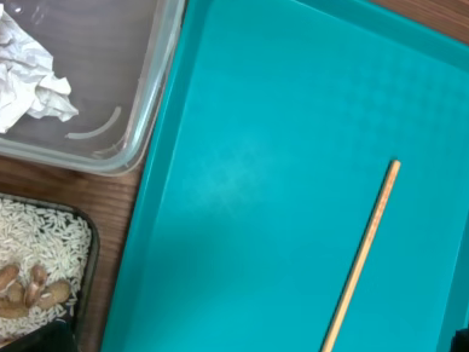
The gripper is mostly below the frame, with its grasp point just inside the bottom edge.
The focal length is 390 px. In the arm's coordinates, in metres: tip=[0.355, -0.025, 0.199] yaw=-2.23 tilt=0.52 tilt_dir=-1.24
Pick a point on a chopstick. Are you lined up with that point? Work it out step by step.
Chopstick: pixel (371, 229)
Going straight down, the gripper lands at: (179, 241)
Gap right in the image ≈ 0.160 m
Gap up in the image ≈ 0.006 m
Image right, in the arm's axes = (cos(yaw), sin(yaw)) = (cos(-2.23), sin(-2.23)) = (-0.612, -0.790)
Image up, in the arm's axes = (-sin(yaw), cos(yaw)) = (0.790, -0.612)
Move = gap right · image right + gap up · image up = 0.160 · (-0.612, -0.790) + 0.006 · (0.790, -0.612) = (-0.093, -0.130) m
Goal = tip + move = (0.355, -0.025) + (-0.093, -0.130) = (0.262, -0.155) m
Distance to move = √((-0.093)² + (-0.130)²) = 0.160 m
Lined up (within 0.02 m)? 0.160 ≥ 0.02, so no
